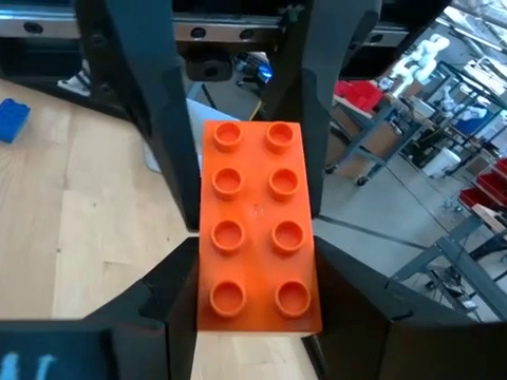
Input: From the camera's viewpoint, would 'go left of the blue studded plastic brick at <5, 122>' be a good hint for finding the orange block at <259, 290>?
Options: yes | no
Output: no
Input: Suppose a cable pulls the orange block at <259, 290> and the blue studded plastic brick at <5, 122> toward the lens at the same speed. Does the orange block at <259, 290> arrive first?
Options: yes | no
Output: yes
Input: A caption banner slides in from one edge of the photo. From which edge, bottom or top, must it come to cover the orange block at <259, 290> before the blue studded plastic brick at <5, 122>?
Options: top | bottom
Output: bottom
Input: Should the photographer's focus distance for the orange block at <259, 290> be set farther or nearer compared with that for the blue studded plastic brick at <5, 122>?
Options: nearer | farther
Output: nearer
